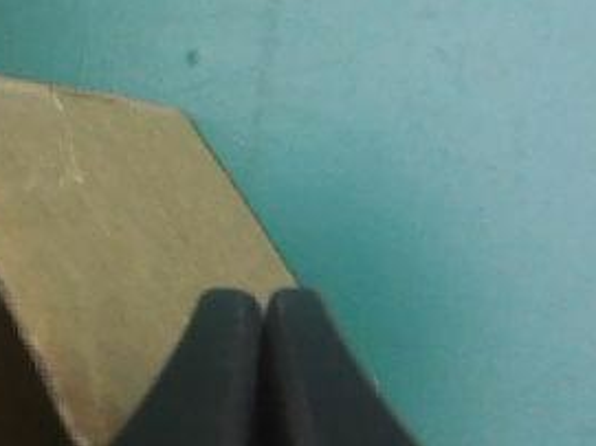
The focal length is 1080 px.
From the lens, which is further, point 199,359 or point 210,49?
point 210,49

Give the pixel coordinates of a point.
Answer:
(262,315)

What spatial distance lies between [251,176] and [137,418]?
208 millimetres

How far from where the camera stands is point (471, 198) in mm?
296

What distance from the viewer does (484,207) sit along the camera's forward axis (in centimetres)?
29.6

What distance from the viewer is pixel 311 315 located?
0.113 metres

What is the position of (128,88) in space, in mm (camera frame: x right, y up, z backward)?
(-47, 37, -300)

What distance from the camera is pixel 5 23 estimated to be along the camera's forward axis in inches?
11.86

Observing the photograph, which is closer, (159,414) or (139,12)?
(159,414)

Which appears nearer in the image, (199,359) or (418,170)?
(199,359)

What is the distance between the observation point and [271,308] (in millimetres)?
115

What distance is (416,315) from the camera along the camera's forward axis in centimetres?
29.7

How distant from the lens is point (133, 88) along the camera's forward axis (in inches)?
11.80

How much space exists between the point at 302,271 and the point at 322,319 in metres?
0.187

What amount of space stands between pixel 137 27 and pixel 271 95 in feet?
0.140

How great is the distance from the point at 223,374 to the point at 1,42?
0.742ft

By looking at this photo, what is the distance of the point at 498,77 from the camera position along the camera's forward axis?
29.5 centimetres

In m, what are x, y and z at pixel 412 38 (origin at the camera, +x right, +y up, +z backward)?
(0.031, 0.051, -0.296)
